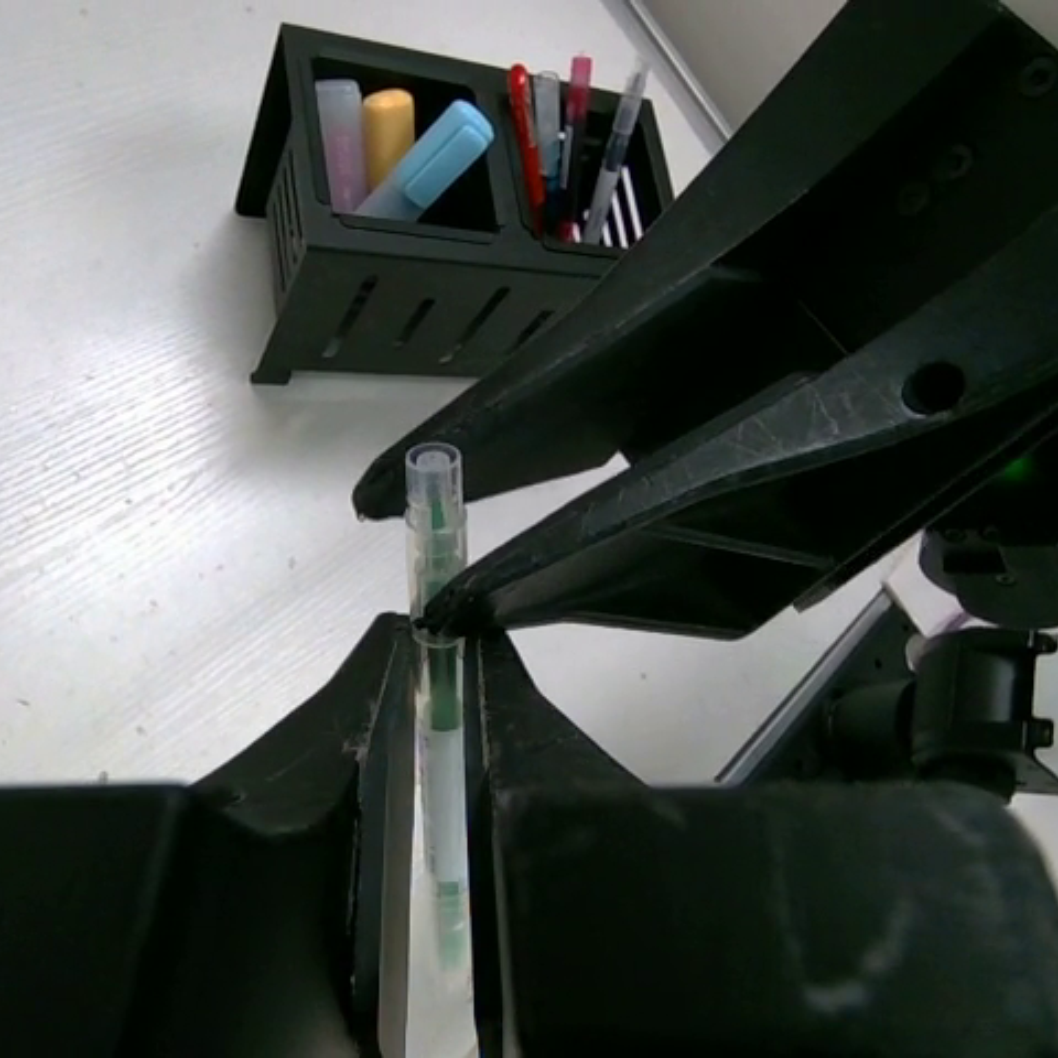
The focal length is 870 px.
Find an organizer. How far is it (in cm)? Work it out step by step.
Pixel: (439, 296)
Opposite edges: (422, 53), (433, 375)
Span in pixels = sqrt((433 - 422)^2 + (375 - 53)^2) = 322 px
Real span ≈ 15.2 cm
Depth = focal length * real span / span in pixels = 870 * 15.2 / 322 = 41.1 cm
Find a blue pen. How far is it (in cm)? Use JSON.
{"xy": [459, 137], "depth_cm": 36.2}
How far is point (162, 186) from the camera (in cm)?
45.3
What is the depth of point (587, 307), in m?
0.137
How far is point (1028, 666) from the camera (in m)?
0.414
